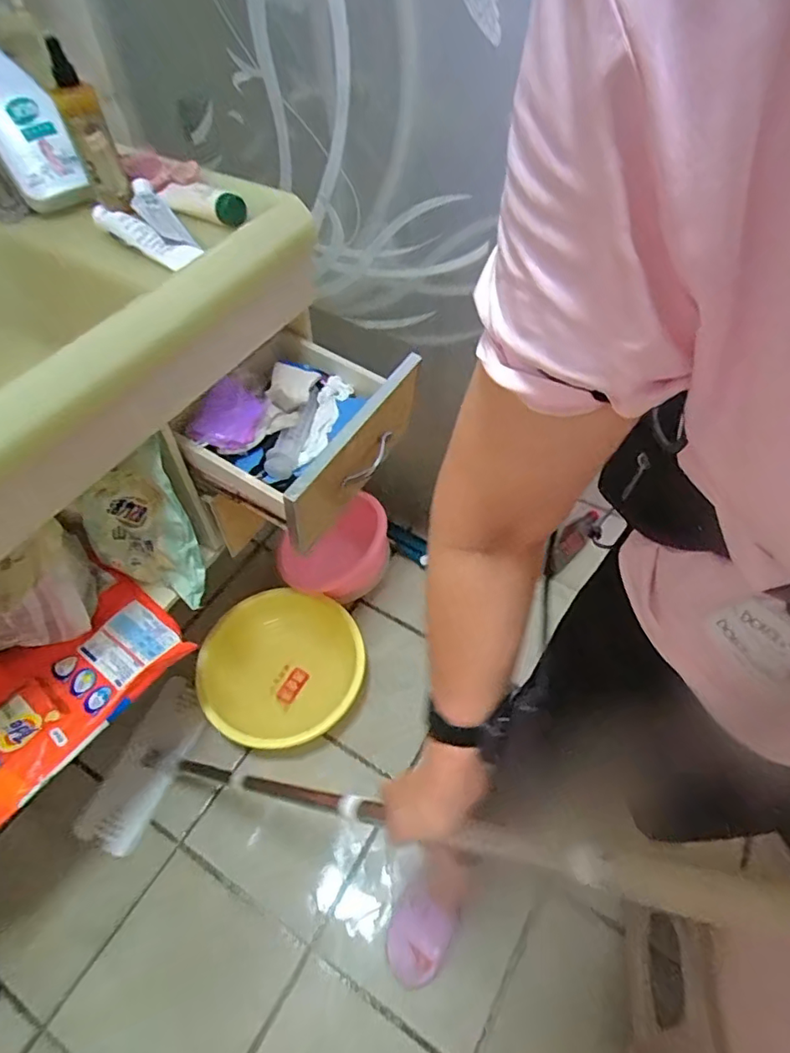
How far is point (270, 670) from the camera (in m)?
1.11
